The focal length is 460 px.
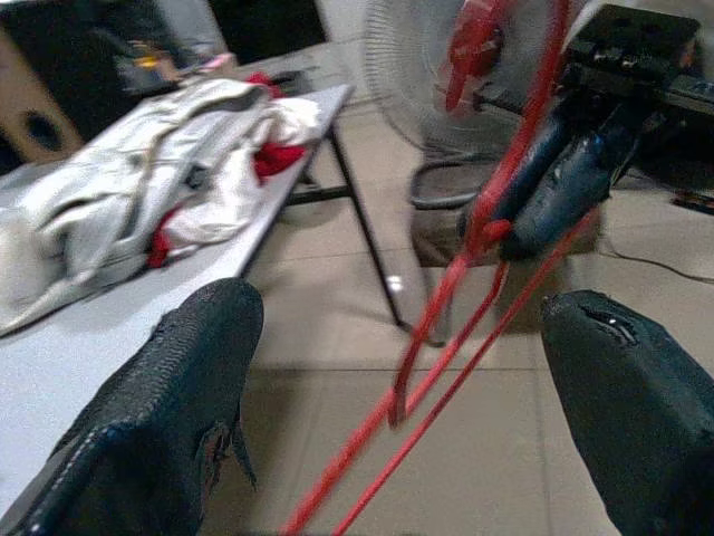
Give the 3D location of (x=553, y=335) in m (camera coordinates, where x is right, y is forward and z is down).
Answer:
(0.040, 0.092, 0.013)

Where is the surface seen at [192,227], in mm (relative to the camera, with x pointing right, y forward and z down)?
(-211, 576, -55)

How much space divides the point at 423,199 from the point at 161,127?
60.5cm

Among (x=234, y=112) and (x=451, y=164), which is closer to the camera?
(x=234, y=112)

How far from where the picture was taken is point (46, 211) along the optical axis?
54.4 cm

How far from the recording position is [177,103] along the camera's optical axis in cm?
63.8

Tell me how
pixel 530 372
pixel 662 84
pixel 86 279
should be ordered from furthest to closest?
pixel 530 372 > pixel 86 279 > pixel 662 84

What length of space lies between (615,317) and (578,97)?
0.439 ft

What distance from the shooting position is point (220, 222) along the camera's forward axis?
0.58m

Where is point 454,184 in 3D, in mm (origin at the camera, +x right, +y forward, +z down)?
(228, 1067, -203)

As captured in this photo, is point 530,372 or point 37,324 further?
point 530,372

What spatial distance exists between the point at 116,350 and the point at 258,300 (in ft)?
1.46

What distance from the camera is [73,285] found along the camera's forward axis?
1.814 feet

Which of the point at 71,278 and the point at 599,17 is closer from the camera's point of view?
the point at 599,17

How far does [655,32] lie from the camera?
0.549 ft

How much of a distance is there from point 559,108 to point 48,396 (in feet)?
1.64

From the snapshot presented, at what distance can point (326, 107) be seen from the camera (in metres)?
0.91

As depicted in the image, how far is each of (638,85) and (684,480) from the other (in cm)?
15.8

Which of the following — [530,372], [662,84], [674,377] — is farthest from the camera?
[530,372]

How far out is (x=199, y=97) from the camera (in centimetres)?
63.8

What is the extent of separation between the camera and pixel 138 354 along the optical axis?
0.230 ft

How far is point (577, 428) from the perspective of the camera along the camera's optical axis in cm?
8.4

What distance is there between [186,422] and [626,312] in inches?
3.00
